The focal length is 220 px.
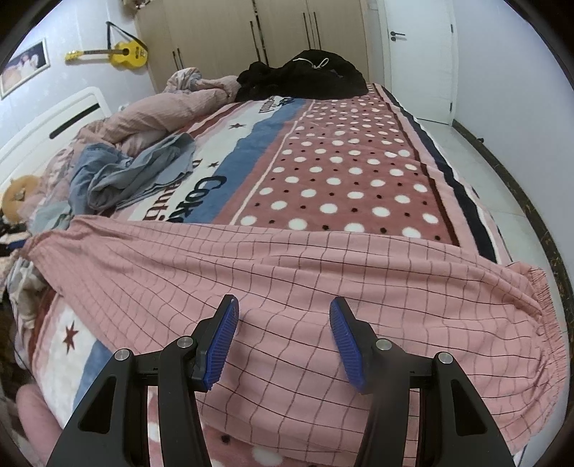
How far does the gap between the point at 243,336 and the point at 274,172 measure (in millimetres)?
258

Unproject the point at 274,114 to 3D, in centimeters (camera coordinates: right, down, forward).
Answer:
(-2.1, -38.4, 57.6)

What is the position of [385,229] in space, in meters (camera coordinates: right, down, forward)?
(0.103, -0.015, 0.203)

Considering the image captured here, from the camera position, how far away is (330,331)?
124mm

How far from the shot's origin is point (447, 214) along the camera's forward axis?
0.668ft

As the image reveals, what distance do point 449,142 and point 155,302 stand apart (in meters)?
2.301

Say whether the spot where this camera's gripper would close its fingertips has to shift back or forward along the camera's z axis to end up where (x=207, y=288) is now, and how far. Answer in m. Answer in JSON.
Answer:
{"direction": "forward", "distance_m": 0.050}

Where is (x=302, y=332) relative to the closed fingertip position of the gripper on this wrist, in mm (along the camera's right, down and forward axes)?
(12, 18, 0)

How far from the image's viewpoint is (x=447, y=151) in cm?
132.3

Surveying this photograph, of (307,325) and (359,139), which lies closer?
(307,325)

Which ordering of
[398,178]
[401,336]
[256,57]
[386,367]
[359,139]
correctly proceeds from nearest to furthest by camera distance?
[386,367], [401,336], [398,178], [359,139], [256,57]

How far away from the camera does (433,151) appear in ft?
1.057

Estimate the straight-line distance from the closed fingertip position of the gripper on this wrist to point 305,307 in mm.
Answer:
25

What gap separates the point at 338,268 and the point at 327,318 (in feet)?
0.135

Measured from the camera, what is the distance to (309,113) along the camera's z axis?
1.744ft

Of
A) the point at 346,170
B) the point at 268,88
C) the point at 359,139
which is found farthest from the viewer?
the point at 268,88

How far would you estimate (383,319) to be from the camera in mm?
131

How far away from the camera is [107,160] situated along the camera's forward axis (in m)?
0.402

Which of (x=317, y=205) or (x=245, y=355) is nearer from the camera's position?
(x=245, y=355)

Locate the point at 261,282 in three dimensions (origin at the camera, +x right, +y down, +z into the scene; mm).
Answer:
(-16, 29, 168)

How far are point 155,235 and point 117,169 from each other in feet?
0.973

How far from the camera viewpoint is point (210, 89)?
81.5 centimetres

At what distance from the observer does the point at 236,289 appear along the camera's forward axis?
0.565 ft

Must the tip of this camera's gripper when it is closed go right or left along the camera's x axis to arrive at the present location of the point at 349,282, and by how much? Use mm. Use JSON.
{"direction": "right", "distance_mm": 47}

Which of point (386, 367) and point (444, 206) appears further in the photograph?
point (444, 206)

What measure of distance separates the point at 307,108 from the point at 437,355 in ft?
2.236

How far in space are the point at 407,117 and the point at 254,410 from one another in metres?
0.669
